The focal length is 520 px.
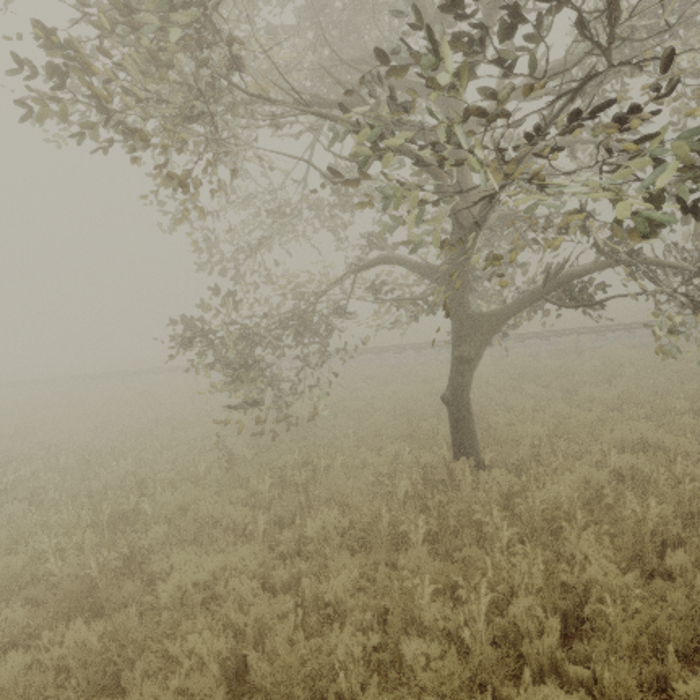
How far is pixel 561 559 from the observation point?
5.74 meters

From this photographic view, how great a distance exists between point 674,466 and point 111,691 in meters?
7.38

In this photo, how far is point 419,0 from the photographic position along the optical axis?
26.1 feet

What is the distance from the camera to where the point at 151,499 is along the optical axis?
871 cm

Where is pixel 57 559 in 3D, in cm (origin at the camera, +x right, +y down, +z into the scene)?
(-377, 272, 694)

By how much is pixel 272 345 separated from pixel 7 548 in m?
5.95

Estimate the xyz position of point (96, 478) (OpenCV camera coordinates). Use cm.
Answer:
(-516, 264, 1093)

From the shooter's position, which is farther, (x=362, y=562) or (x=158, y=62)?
(x=362, y=562)

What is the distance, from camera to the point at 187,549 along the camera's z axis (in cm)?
731

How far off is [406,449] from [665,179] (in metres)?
7.67

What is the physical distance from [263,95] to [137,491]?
22.1ft

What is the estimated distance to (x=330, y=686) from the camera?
4.55m

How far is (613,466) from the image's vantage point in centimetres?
776

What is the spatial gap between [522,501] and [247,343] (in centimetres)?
701

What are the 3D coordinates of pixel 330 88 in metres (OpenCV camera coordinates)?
(-0.41, -5.87, 11.68)

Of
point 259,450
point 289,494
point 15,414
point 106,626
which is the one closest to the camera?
point 106,626

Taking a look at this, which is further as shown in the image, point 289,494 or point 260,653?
point 289,494

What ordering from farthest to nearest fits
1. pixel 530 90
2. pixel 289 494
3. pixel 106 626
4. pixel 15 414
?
pixel 15 414 > pixel 289 494 > pixel 106 626 > pixel 530 90

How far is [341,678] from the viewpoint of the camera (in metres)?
4.39

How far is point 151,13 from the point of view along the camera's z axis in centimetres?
524

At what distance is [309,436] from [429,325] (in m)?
30.3

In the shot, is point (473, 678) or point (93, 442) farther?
point (93, 442)

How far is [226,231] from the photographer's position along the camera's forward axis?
12.4 metres
